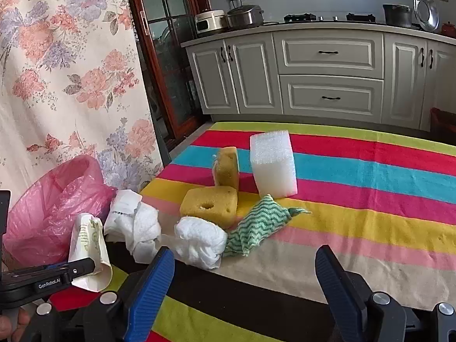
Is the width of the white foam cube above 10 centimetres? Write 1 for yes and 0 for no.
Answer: 0
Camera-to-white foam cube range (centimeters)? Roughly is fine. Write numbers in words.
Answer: twenty-eight centimetres
